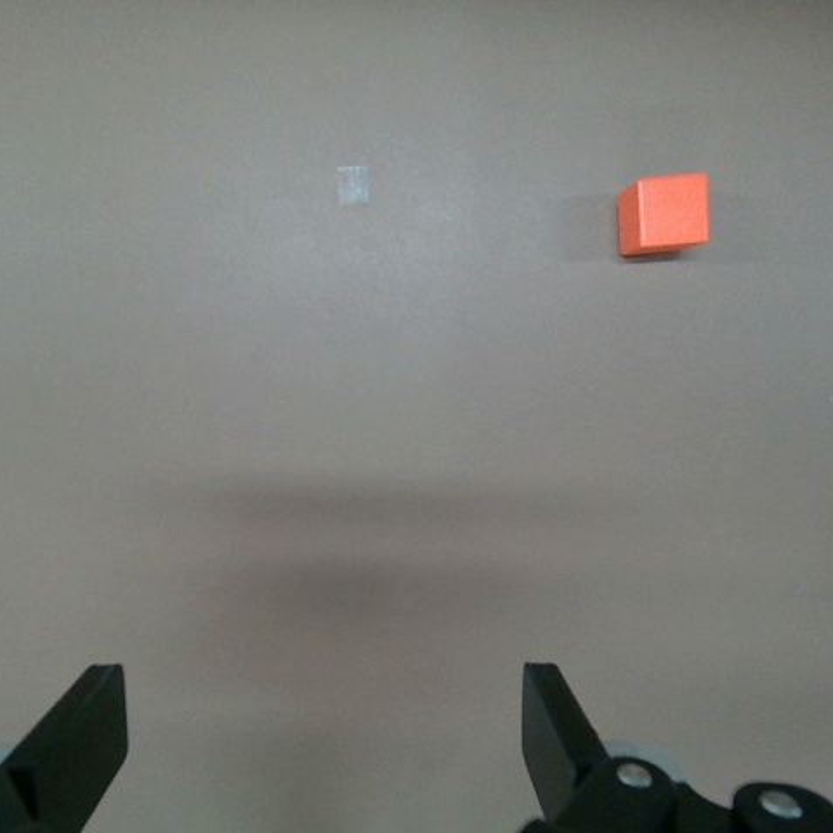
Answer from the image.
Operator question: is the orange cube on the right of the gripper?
yep

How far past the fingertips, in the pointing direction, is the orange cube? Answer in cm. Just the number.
34.0

